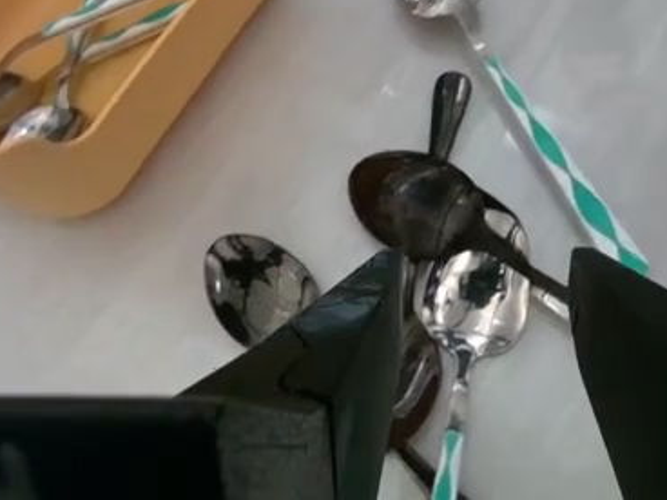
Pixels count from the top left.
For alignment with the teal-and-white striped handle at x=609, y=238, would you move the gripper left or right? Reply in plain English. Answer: The lateral correction needed for the teal-and-white striped handle at x=609, y=238 is to the right.
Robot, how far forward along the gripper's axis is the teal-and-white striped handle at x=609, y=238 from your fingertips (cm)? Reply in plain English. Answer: For the fingertips to be even with the teal-and-white striped handle at x=609, y=238, the arm must advance 13.1 centimeters.
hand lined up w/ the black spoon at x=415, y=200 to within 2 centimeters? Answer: no
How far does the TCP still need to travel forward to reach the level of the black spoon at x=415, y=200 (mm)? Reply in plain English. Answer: The gripper's remaining advance to be level with the black spoon at x=415, y=200 is 142 millimeters.
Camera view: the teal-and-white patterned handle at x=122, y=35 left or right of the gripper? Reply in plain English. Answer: The side of the gripper that the teal-and-white patterned handle at x=122, y=35 is on is the left.
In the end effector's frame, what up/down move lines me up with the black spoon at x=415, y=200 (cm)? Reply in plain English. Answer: For the arm to point straight at the black spoon at x=415, y=200, its up/down shift in gripper coordinates is 4.1 centimeters down.
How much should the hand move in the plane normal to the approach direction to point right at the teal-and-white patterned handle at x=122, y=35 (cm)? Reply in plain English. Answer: The sideways and vertical offset from the gripper's axis to the teal-and-white patterned handle at x=122, y=35 is 16.5 centimeters left and 2.3 centimeters up.
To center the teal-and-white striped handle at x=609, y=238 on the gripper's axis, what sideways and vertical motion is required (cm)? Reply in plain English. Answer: The alignment correction needed for the teal-and-white striped handle at x=609, y=238 in the gripper's own frame is 6.9 centimeters right and 5.4 centimeters down.
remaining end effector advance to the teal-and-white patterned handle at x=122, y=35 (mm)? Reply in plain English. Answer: The fingertips would come level with the teal-and-white patterned handle at x=122, y=35 after a forward move of 210 millimeters.
